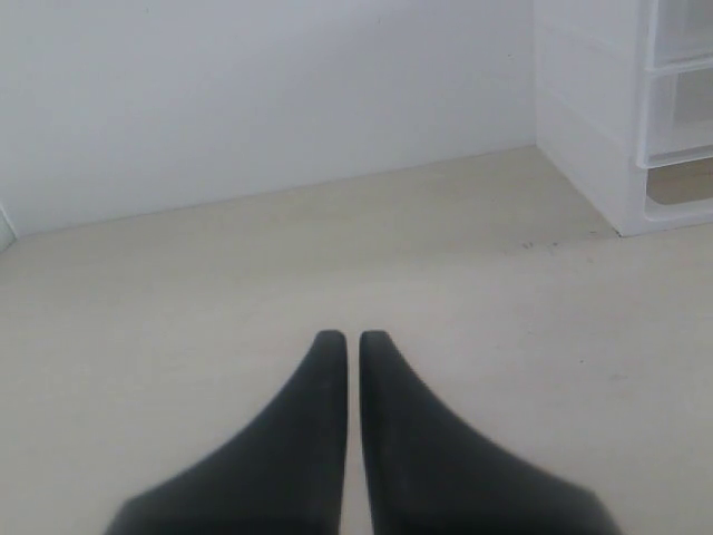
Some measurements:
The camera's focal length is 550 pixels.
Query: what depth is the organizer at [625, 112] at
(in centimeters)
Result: I'd estimate 39.1cm.
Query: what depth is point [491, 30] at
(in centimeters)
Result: I'd estimate 52.1cm.
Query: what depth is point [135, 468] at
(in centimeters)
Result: I'd estimate 31.9cm.
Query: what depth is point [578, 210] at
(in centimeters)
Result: I'd estimate 46.9cm.
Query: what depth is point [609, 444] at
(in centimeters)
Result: I'd estimate 27.9cm.
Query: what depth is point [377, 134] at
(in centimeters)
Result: I'd estimate 57.3cm.
